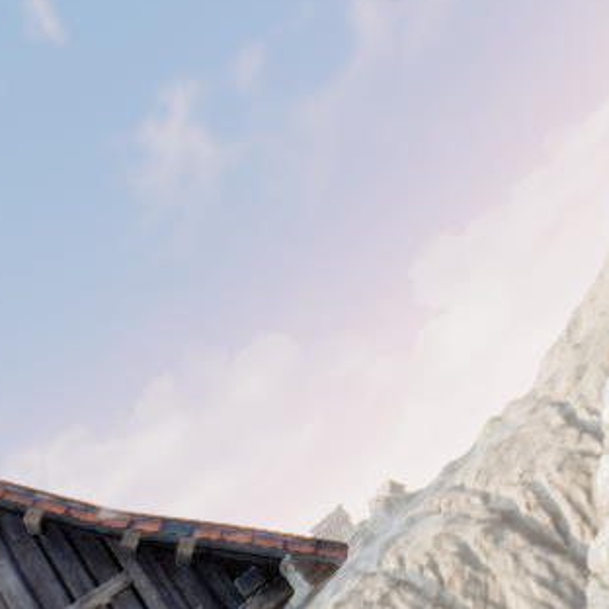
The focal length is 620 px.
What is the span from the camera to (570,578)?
3063cm

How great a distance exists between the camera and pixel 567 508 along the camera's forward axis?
35.3m

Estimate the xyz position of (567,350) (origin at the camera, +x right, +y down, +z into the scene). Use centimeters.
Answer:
(3028, 581, 7329)

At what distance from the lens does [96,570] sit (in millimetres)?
3540

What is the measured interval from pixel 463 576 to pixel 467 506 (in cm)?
978

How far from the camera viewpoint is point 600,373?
1862 inches

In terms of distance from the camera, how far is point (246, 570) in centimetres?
368

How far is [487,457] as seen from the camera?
176 feet

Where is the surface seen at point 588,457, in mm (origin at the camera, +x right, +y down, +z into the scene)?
(16974, 9418, 37370)

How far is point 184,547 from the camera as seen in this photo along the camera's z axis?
3.47 meters

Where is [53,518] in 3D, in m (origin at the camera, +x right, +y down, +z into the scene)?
(-1.49, 1.29, 3.55)

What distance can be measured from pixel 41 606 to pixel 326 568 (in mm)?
1646

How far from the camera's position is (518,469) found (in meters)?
45.4

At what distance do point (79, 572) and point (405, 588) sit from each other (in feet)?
134

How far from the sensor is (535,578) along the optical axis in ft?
105

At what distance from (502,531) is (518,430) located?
1784 centimetres
